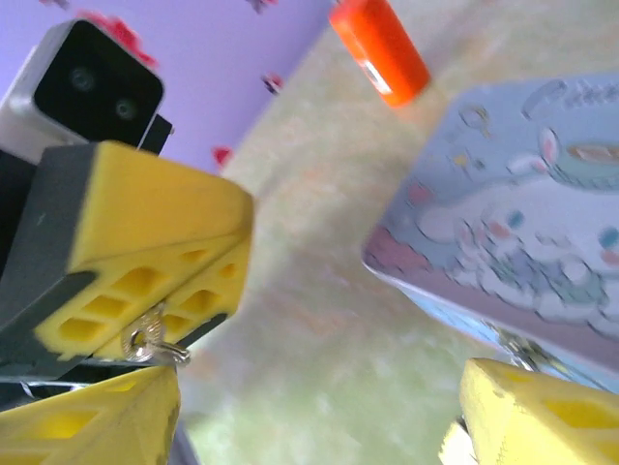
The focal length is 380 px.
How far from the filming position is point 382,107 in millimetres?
419

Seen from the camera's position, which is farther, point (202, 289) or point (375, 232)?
point (375, 232)

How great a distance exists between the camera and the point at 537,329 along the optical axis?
0.444 feet

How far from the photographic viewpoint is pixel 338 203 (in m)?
0.38

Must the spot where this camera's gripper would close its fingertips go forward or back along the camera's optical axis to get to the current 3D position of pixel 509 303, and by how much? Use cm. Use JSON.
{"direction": "forward", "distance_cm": 5.4}

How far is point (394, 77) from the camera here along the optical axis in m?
0.37

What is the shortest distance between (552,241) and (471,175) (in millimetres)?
56

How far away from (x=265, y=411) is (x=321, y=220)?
181 millimetres

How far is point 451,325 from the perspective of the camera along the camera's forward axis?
23.1 centimetres

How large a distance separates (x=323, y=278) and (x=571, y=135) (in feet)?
0.70

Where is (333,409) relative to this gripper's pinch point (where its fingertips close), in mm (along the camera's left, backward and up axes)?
(-13, -165, -84)

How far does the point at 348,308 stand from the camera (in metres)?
0.30

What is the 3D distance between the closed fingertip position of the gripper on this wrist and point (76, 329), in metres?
0.06

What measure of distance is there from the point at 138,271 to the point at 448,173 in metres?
0.17

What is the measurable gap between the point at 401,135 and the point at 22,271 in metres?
0.34

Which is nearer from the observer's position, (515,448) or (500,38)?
(515,448)

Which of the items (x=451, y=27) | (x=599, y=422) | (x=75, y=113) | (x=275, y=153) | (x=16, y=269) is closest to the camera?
(x=599, y=422)

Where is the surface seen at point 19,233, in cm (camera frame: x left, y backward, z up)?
(7.6, -9.7, 0.0)

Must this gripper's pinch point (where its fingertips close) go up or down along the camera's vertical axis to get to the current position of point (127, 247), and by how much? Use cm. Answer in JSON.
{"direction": "up", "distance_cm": 3.3}

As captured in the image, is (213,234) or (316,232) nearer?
(213,234)

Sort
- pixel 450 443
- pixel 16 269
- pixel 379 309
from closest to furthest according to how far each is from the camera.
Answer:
1. pixel 16 269
2. pixel 450 443
3. pixel 379 309

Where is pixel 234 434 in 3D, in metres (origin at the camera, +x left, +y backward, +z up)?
(0.063, -0.303, -0.163)

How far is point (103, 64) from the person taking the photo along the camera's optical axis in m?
0.15

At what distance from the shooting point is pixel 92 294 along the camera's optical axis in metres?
0.09

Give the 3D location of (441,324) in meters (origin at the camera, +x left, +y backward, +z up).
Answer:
(-0.083, -0.240, -0.058)

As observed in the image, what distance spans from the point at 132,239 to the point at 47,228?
26 mm

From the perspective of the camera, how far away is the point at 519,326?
5.50 inches
